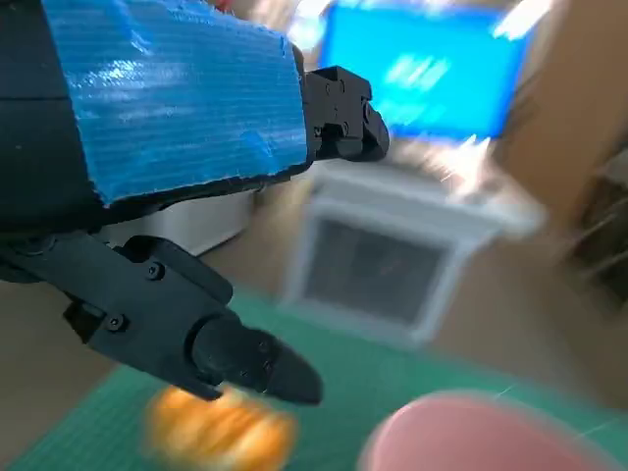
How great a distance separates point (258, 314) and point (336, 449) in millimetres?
193

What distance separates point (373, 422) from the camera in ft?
1.202

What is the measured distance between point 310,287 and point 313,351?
91.7cm

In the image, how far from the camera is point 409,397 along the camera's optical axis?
0.405 m

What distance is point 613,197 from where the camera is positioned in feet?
8.550

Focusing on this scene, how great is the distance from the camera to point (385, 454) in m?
0.241

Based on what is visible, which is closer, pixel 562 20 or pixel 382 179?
pixel 382 179

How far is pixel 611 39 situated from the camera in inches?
104.92

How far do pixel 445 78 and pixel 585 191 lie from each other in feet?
8.416

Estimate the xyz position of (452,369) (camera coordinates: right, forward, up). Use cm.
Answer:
(16.8, 46.0, -15.8)

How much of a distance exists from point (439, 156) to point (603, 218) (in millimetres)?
2169

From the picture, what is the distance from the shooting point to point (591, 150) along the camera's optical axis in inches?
112.66

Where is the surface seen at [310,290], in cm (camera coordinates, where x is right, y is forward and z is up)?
(-0.8, 136.0, -18.7)

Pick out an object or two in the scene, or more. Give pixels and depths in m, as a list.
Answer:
- blurred bread (222, 428): 0.288 m

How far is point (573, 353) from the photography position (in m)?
1.729

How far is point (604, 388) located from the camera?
5.108 feet

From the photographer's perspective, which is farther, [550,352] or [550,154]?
[550,154]

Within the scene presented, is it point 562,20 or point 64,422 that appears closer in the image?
point 64,422
